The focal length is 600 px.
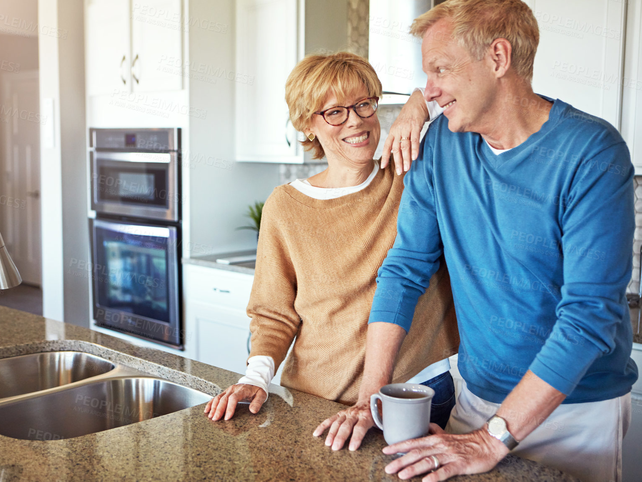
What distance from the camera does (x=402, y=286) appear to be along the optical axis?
1154mm

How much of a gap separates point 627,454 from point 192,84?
8.11ft

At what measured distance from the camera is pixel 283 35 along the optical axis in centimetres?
297

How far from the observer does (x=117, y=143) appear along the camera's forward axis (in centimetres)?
339

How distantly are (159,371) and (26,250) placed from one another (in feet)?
19.0

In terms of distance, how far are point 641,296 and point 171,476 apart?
2118 mm

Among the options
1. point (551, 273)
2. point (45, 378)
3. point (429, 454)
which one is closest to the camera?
point (429, 454)

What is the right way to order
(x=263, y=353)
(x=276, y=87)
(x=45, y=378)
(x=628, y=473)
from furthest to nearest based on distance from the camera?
1. (x=276, y=87)
2. (x=628, y=473)
3. (x=45, y=378)
4. (x=263, y=353)

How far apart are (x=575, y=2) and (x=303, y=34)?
1269 millimetres

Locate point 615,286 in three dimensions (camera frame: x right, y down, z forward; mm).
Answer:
(456, 70, 928)

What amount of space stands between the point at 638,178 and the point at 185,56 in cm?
216

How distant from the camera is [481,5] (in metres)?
1.04

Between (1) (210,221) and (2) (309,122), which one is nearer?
(2) (309,122)

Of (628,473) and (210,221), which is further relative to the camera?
(210,221)

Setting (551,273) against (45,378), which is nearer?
(551,273)

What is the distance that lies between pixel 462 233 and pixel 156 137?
2.40 metres

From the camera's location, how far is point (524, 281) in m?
1.05

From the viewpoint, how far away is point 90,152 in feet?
11.7

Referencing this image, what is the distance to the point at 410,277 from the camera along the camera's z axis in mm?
1155

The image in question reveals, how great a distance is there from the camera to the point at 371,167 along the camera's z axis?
135 cm

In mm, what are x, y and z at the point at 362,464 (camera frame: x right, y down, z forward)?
(61, 325, 877)

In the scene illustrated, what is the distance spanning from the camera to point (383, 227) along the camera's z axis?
129 cm

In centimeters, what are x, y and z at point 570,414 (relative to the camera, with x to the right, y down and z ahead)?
(45, 31, 109)
